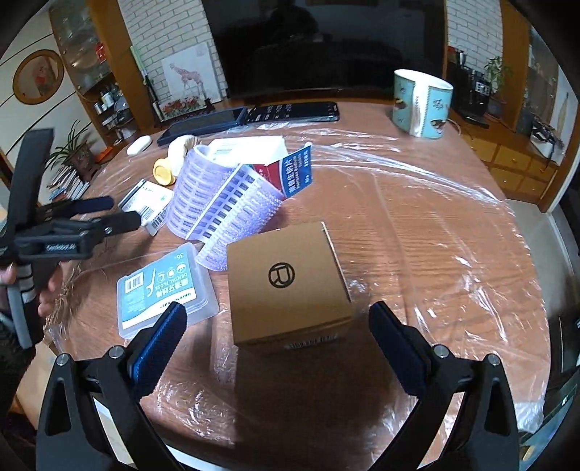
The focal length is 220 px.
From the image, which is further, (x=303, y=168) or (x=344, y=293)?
(x=303, y=168)

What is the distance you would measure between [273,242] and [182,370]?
0.113m

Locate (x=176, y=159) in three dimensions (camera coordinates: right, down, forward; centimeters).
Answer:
(-11.2, -9.1, 21.1)

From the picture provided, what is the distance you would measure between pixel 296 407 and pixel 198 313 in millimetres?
90

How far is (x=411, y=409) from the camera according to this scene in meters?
0.091

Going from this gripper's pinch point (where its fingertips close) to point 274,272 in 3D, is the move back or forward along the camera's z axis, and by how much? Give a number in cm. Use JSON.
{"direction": "back", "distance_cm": 1.9}

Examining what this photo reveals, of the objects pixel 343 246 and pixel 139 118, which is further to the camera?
pixel 139 118

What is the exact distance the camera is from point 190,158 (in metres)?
0.146

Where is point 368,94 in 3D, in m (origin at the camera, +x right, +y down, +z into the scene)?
(0.516, -0.876, 1.010)

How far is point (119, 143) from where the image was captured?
4.774ft

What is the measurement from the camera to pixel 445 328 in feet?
0.375

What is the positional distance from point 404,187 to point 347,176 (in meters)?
0.060

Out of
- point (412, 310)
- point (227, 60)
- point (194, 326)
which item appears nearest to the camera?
point (412, 310)

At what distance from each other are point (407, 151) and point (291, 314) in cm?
24.2

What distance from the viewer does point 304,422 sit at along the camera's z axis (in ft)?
0.332

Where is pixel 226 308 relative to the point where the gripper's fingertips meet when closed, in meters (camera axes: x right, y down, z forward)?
(-0.039, 0.010, 0.024)

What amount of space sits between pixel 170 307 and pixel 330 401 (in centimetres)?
10.5

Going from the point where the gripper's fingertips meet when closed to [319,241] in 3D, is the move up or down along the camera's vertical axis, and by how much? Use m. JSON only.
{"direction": "up", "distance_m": 0.038}

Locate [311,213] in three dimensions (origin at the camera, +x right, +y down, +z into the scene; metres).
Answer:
(0.027, -0.026, 0.189)

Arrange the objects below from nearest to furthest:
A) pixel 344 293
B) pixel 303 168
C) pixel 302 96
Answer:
pixel 344 293, pixel 303 168, pixel 302 96

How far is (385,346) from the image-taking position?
86 millimetres

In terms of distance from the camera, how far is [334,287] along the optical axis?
0.329 feet

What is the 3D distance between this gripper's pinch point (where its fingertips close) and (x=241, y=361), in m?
0.048

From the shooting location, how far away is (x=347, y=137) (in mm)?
252

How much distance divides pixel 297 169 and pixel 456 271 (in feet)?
0.525

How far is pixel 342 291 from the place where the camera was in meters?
0.098

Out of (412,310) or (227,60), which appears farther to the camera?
(227,60)
